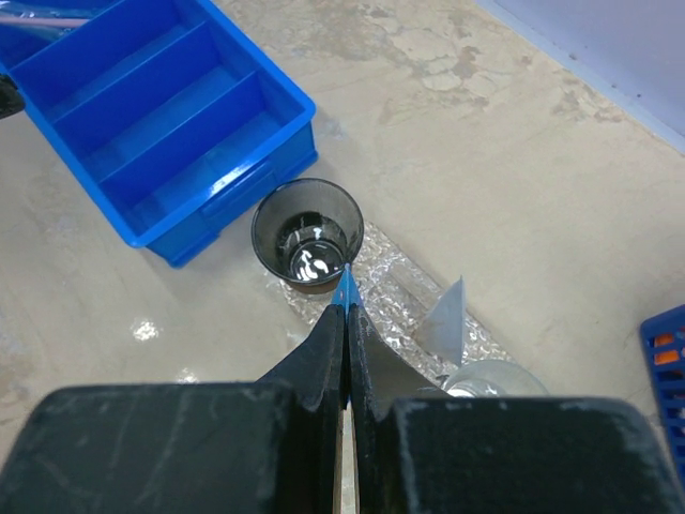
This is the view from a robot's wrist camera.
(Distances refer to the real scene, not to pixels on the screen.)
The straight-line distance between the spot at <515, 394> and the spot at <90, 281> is 47.0 cm.
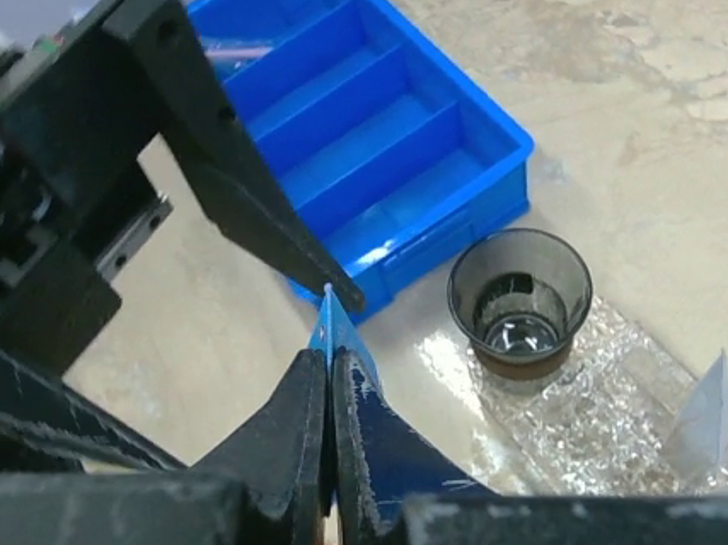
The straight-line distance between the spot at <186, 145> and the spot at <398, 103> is 44.0 cm.
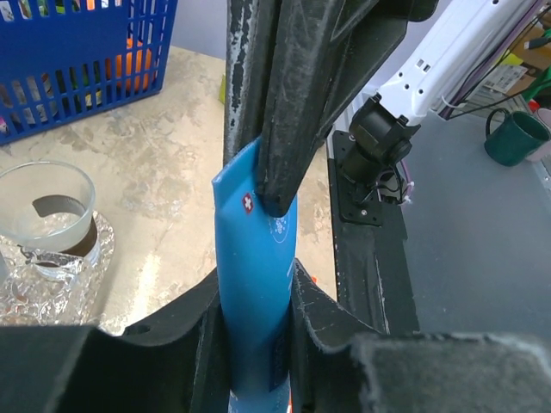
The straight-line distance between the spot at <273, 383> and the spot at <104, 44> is 46.3 cm.
